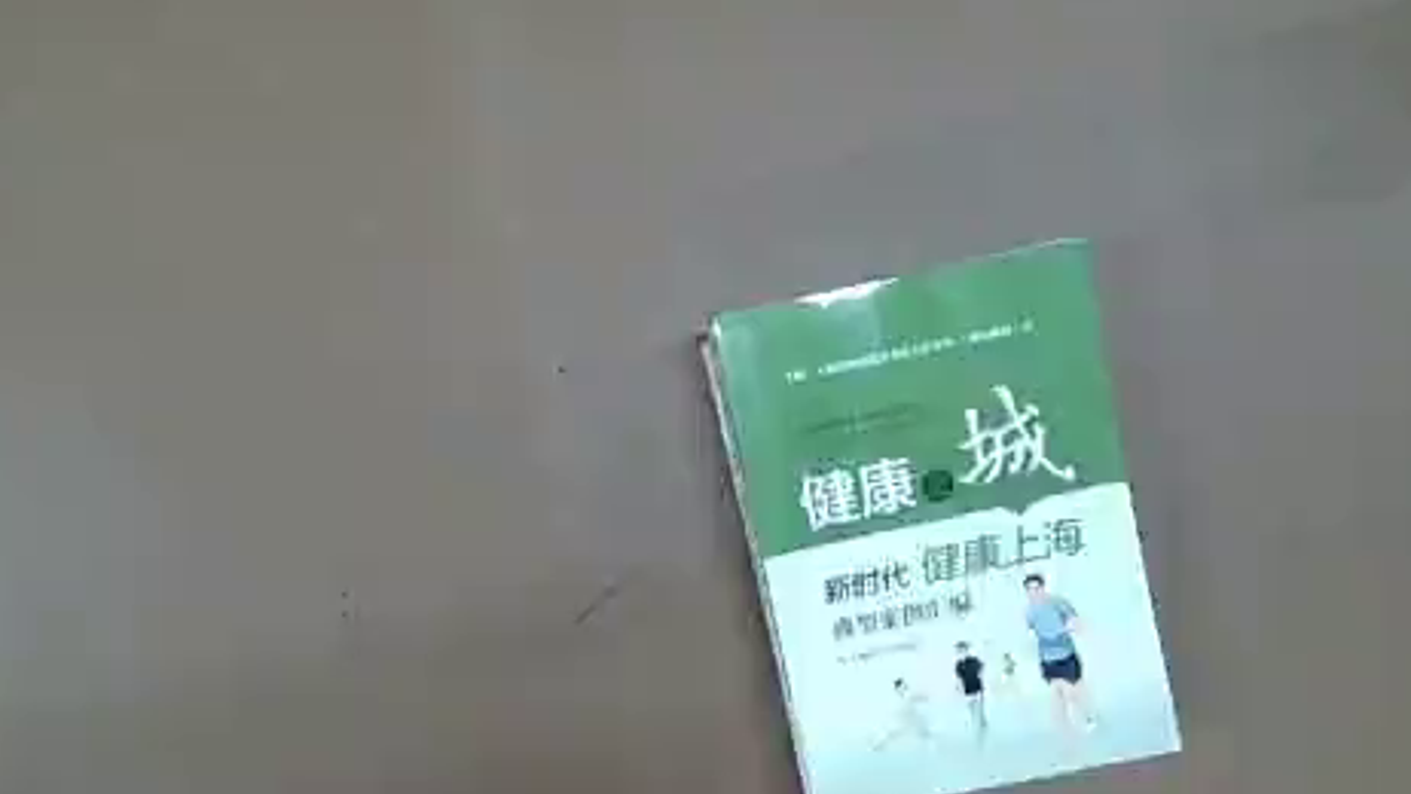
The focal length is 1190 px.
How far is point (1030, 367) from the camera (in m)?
0.54
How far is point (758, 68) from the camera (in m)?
0.58
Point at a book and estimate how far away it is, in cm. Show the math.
Position in the image: (920, 429)
Edges: (892, 281), (995, 787)
Span in pixels = sqrt((995 - 892)^2 + (787 - 281)^2) = 516 px
True span: about 23.9 cm
Depth = focal length * true span / span in pixels = 1190 * 23.9 / 516 = 55.1 cm
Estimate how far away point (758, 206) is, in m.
0.58
